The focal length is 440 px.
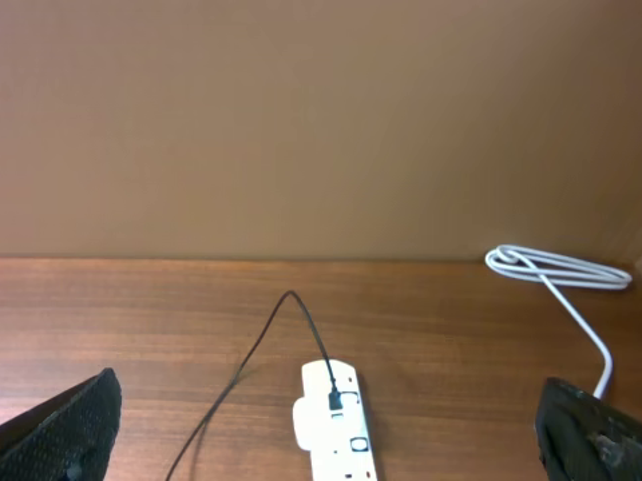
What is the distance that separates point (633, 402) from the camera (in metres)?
0.515

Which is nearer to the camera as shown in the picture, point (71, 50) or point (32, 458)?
point (32, 458)

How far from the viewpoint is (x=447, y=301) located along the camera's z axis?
0.628 meters

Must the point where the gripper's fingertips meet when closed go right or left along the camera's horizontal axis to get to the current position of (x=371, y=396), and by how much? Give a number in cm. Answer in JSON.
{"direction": "right", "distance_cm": 6.0}

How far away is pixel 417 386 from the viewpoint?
0.535 metres

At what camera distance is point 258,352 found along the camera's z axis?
57.2 centimetres

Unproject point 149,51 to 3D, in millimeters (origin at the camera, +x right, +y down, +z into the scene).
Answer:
(-183, -202, 462)

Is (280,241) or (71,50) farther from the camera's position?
(280,241)

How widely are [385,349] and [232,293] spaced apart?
0.775 ft

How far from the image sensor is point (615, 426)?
70 millimetres

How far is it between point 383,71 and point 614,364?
473mm

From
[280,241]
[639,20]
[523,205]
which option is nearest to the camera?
[639,20]

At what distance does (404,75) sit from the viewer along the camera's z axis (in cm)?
47.4

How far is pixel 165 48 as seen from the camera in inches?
18.13

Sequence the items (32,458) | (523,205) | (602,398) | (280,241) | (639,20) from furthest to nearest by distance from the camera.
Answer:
(280,241) → (523,205) → (602,398) → (639,20) → (32,458)

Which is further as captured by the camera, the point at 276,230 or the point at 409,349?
the point at 276,230

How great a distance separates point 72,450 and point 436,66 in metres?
0.478

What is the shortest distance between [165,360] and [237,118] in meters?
0.321

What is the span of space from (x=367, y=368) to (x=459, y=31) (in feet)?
1.324

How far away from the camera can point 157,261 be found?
0.684 meters

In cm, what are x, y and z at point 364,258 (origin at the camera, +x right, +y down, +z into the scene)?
(6.9, 2.8, 68.5)

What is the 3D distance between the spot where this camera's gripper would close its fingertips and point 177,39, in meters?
0.460

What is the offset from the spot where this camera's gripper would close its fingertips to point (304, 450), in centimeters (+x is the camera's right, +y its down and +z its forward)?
(-2.0, 20.1, 38.9)

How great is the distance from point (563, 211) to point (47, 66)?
67.7 centimetres

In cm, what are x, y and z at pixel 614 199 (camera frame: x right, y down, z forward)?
(40.8, -5.7, 59.0)

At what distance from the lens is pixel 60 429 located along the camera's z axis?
2.96 inches

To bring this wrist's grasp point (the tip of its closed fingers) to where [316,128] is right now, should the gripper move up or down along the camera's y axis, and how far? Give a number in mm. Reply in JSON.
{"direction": "up", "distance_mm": 169}
